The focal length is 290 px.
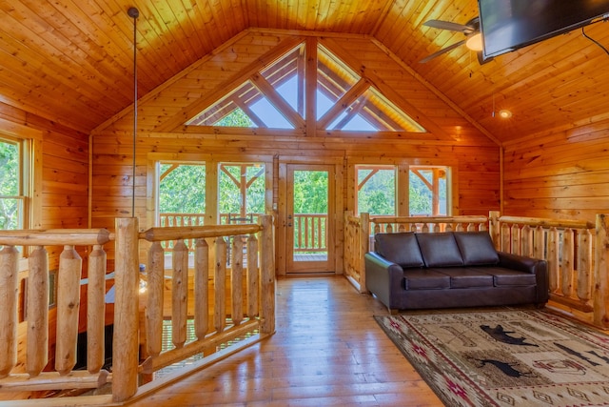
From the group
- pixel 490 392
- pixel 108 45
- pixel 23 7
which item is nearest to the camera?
pixel 490 392

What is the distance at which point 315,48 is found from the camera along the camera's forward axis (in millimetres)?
5242

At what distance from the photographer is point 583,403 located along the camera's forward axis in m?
1.71

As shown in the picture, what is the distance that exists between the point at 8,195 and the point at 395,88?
19.3 feet

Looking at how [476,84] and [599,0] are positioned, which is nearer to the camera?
[599,0]

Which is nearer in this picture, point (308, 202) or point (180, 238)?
point (180, 238)

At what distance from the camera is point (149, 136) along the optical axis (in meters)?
4.90

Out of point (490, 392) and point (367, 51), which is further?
point (367, 51)

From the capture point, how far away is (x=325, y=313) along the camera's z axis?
3.21 metres

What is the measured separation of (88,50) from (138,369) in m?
3.59

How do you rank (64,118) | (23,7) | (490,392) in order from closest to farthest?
(490,392)
(23,7)
(64,118)

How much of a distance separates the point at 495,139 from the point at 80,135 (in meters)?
7.20

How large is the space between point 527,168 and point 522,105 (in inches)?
46.2

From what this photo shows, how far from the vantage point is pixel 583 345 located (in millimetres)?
2395

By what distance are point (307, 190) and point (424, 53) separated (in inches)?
117

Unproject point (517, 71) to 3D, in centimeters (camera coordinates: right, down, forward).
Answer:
(296, -183, 409)

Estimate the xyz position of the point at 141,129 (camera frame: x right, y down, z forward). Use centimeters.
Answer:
(-271, -123, 489)

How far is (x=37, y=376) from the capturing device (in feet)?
5.73

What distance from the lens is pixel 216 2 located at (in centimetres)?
404

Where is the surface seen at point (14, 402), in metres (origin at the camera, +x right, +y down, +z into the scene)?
(-1.66, 1.14, 1.69)

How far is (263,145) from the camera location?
16.7 ft

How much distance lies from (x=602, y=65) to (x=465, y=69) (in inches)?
62.3

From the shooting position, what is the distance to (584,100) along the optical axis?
13.1 ft
